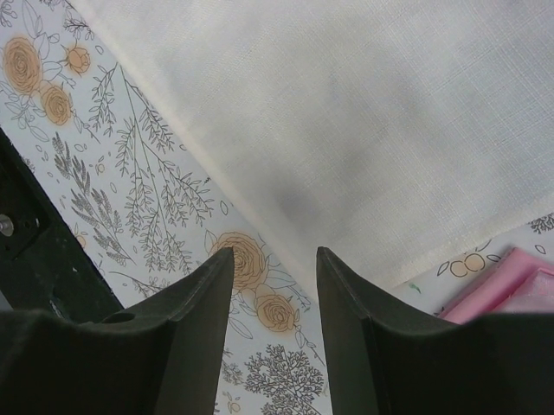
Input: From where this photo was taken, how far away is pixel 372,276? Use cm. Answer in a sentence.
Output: Seen from the camera, pixel 372,276 lies at a depth of 19.1 cm.
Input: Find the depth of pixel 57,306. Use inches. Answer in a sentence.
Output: The camera sees pixel 57,306 at a depth of 11.7 in.
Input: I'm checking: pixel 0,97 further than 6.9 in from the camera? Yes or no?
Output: Yes
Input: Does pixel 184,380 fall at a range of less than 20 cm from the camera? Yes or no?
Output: Yes
